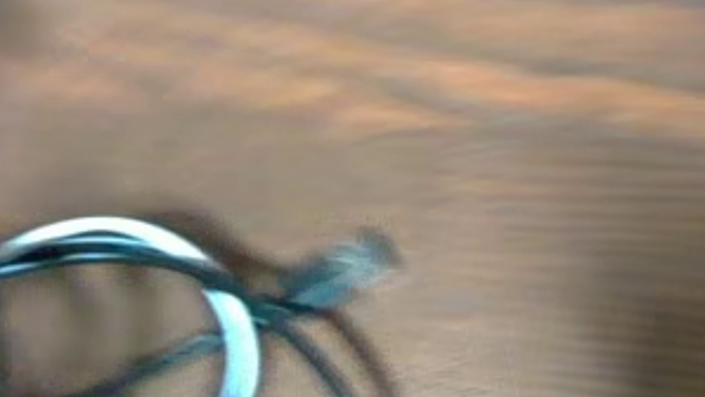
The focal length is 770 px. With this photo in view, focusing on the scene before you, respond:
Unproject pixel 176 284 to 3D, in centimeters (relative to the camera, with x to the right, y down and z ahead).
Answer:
(-5.1, 2.6, 24.0)

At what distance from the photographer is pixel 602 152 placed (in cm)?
21.2

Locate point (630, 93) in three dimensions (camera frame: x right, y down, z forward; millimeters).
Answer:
(81, -31, 216)

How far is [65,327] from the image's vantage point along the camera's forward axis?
0.810 feet

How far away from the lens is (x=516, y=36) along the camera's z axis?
23.6cm

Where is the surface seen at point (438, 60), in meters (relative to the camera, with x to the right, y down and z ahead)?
(0.028, -0.043, 0.241)

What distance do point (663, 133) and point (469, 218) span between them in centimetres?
6.0

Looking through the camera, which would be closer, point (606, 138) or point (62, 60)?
point (606, 138)

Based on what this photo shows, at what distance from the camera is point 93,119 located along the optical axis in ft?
0.90

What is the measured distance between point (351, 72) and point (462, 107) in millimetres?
39

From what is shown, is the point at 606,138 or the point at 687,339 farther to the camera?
the point at 606,138

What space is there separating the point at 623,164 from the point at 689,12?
0.05m

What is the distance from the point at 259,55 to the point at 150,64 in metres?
0.04

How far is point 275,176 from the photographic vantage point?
0.24 metres

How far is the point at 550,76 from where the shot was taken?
226 mm

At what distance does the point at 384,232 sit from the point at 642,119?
0.266 feet

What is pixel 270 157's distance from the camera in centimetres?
24.7

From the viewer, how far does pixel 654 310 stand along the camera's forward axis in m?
0.19

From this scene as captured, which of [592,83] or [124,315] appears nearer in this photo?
[592,83]

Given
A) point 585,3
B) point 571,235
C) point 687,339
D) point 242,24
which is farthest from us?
point 242,24

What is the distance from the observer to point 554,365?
19.3 cm

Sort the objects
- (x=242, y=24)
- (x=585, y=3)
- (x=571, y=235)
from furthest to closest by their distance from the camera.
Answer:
(x=242, y=24) → (x=585, y=3) → (x=571, y=235)

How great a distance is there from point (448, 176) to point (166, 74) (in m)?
0.11
